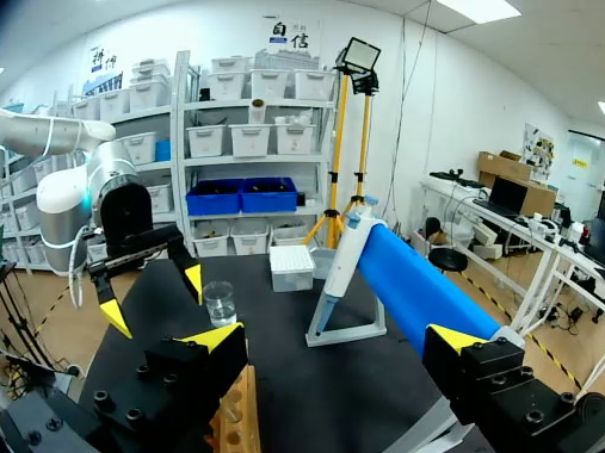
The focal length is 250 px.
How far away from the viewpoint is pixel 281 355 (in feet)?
1.389

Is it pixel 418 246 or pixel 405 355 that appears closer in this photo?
pixel 405 355

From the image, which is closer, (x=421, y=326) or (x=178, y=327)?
(x=421, y=326)

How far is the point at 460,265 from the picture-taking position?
1.525 metres

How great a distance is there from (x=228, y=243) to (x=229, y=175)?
2.218 feet

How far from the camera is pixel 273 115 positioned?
199.3cm

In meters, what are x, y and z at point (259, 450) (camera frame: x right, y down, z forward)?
(-0.073, 0.302, 0.240)

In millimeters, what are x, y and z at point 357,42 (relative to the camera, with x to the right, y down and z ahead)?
(306, -1211, 1293)

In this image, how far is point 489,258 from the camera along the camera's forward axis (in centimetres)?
227.1

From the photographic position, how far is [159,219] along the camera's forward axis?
183.6 cm

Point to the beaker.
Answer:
[220, 303]

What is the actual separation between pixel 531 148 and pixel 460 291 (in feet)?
14.760

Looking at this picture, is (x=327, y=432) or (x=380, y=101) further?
(x=380, y=101)

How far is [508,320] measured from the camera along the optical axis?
136.4cm

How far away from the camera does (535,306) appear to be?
1.062 metres

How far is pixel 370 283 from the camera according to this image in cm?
29.4

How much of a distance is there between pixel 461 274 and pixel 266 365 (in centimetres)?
230.5

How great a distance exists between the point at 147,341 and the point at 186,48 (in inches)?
97.48
